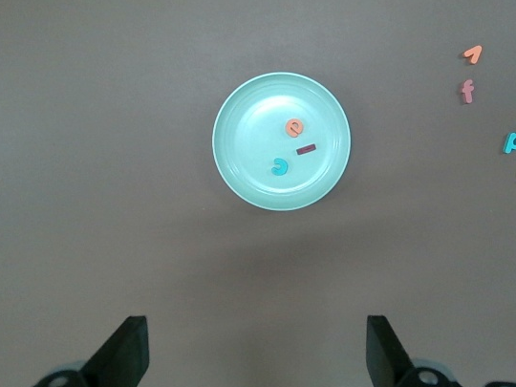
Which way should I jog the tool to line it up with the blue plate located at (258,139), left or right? Left
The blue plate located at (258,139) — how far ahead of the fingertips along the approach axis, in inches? Approx. 15.5 in
